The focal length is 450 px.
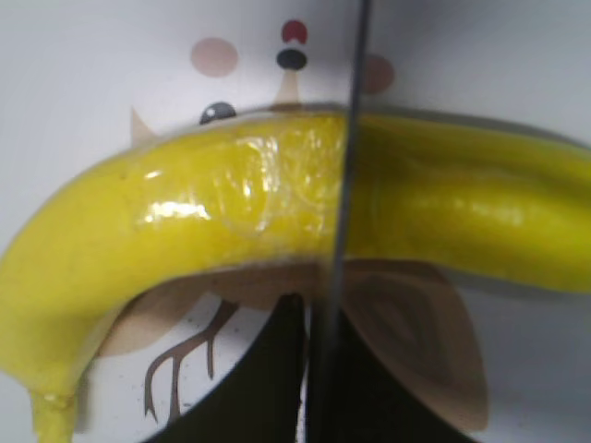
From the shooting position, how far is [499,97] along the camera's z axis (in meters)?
0.12

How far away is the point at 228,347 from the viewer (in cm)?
14.2

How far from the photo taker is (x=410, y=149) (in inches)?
4.04

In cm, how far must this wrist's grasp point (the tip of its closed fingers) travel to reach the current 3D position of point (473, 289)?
5.0

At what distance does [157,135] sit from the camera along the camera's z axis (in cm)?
13.1

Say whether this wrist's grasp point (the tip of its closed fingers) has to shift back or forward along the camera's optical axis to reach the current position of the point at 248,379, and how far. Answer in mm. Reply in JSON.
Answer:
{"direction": "back", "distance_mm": 42}

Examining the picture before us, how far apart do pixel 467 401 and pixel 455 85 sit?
0.09 metres

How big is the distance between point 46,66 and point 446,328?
13.8 centimetres

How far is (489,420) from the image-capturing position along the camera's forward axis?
13.9 cm

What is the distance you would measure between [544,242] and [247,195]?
6.5 cm

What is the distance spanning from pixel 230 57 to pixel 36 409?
115 millimetres

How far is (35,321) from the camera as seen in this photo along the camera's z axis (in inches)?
4.41

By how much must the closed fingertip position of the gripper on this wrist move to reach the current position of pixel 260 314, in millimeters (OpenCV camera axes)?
(-14, 0, 19)

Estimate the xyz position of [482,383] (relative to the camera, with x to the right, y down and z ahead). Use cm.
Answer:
(5.5, 5.3, 13.7)

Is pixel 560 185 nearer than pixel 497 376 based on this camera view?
Yes

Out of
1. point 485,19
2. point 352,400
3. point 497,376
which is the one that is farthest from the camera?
point 497,376

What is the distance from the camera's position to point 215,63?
125 mm

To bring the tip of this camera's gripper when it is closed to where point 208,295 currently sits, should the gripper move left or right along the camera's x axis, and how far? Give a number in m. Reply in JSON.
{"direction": "left", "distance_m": 0.030}

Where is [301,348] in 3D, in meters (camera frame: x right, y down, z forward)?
(0.001, 0.032, 0.103)

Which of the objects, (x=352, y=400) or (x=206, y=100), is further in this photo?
(x=206, y=100)

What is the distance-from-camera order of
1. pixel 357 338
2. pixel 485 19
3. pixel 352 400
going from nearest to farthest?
pixel 352 400 < pixel 357 338 < pixel 485 19

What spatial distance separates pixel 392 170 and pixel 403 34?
0.134ft

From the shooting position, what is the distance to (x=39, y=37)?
12.9 centimetres

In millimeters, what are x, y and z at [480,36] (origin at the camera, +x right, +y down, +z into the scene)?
(47, -44, 117)

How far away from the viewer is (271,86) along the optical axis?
124 millimetres

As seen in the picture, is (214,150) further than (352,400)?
Yes

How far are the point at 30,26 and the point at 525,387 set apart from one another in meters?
0.18
